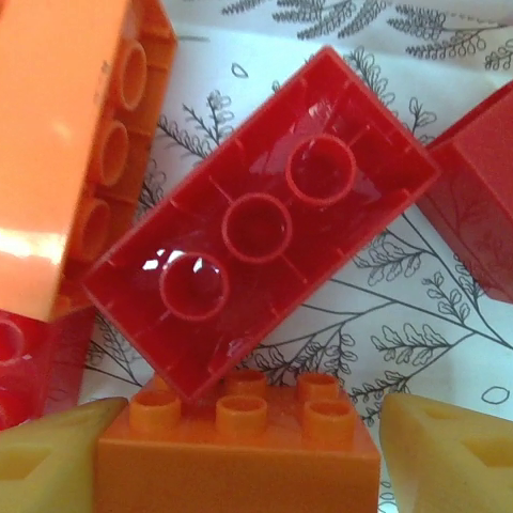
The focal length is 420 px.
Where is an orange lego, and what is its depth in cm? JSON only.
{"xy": [254, 440], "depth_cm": 7.1}
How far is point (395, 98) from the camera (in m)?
0.097
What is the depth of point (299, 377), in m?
0.092
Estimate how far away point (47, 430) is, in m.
0.074
